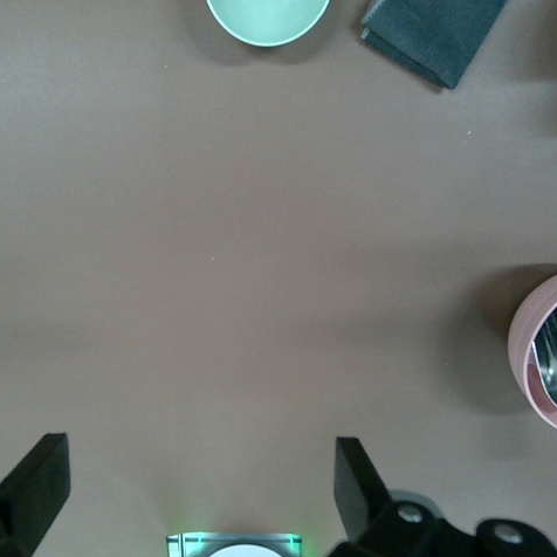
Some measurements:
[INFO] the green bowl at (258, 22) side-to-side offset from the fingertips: Right: 0.036 m
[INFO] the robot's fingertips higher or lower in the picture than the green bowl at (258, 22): Lower
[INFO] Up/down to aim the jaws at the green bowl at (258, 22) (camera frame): Up
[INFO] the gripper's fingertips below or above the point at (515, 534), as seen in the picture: Above
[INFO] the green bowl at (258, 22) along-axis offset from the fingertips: 0.322 m
